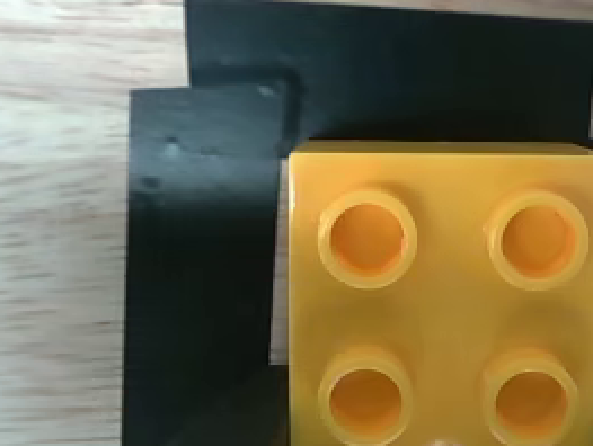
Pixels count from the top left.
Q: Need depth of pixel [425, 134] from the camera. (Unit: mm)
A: 108 mm
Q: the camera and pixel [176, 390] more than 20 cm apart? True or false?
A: False
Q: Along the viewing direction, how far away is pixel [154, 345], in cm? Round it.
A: 12 cm
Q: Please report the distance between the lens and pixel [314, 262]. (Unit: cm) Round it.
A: 9 cm
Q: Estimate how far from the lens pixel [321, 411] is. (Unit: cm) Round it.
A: 9 cm
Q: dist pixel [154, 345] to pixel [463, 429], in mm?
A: 45 mm
